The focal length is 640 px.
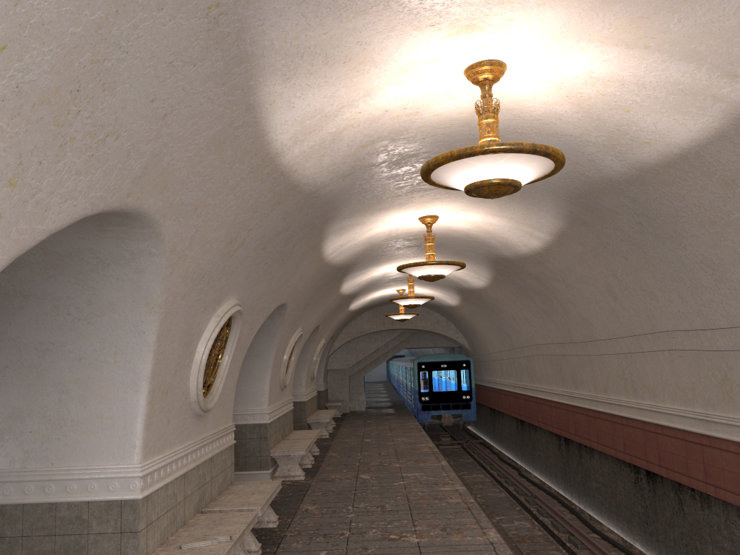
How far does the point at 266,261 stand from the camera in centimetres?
699

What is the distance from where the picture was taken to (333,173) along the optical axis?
6.00 meters

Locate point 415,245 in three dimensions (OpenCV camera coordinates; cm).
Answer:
(84, -59, 1168)

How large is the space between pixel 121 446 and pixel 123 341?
2.69ft

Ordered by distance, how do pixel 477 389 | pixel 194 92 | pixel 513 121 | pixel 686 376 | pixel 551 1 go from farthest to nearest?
pixel 477 389 → pixel 686 376 → pixel 513 121 → pixel 551 1 → pixel 194 92

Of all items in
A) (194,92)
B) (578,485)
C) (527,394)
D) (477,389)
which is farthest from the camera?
(477,389)

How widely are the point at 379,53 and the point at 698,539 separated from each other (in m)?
7.10

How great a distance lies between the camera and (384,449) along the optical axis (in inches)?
555

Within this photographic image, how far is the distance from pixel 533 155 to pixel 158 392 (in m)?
3.46

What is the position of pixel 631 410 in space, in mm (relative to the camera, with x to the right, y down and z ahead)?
(3831, 1955, 9398)

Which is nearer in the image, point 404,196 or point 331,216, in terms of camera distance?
point 331,216

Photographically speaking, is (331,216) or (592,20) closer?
(592,20)

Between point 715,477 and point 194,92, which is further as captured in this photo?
point 715,477

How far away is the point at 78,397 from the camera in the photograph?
196 inches

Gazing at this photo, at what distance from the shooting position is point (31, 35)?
2165 millimetres

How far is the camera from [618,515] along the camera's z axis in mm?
10349

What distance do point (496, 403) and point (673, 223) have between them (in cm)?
1439

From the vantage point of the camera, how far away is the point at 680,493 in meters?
8.21

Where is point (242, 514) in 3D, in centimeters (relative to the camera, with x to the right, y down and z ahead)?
(-125, 233, 630)

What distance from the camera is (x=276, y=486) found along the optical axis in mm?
7650

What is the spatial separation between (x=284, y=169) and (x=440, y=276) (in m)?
4.45

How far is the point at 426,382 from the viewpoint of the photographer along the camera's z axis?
902 inches

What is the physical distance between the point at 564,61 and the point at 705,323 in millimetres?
3827
